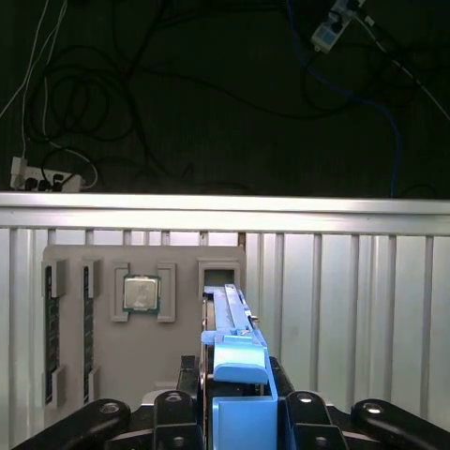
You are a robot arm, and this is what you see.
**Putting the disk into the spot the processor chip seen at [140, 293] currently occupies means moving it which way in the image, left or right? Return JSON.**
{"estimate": "left"}

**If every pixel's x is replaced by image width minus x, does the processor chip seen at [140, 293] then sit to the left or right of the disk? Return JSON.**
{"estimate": "right"}

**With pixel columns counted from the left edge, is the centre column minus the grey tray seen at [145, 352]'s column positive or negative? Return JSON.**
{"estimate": "positive"}

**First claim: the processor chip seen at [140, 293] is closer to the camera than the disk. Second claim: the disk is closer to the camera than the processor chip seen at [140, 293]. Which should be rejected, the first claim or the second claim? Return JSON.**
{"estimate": "the first claim"}

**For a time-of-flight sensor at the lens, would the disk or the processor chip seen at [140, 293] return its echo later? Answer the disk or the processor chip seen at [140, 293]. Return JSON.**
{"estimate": "the processor chip"}

